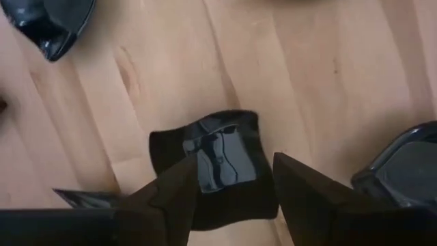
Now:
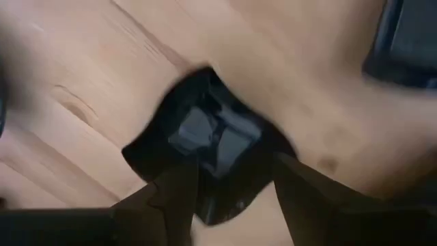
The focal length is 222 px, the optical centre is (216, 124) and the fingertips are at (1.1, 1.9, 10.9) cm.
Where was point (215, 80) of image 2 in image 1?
[253, 124]
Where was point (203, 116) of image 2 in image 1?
[221, 142]
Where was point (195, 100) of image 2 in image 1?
[225, 128]
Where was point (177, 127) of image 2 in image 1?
[195, 137]
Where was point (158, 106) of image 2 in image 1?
[198, 119]
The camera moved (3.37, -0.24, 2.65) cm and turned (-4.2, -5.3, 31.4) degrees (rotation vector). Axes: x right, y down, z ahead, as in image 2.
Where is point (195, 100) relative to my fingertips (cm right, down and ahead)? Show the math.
Same point in image 1: (225, 128)
Lens distortion: small
Without the rotation = (225, 128) rotated by (4.2, 5.3, -31.4) degrees = (241, 102)
Disparity in x = 241 − 195 = 46 px
Pixels from centre = 241 − 216 = 25 px
Depth = (focal length × move right − pixels from centre × move ahead) / disparity = (222 × 3.37 − 25 × 2.65) / 46 = (748.14 − 66.25) / 46 = 681.89 / 46 = 14.8 cm
Right of the camera = (x − centre x) × depth / focal length = (195 − 216) × 14.8 / 222 = -1.4 cm
Down from the camera = (y − centre y) × depth / focal length = (100 − 124) × 14.8 / 222 = -1.6 cm
Offset = (right, down, depth) − fingertips = (-1.4, -1.6, 14.8) − (1.1, 1.9, 10.9) = (-2.5, -3.5, 3.9) cm
Between the fingers? no
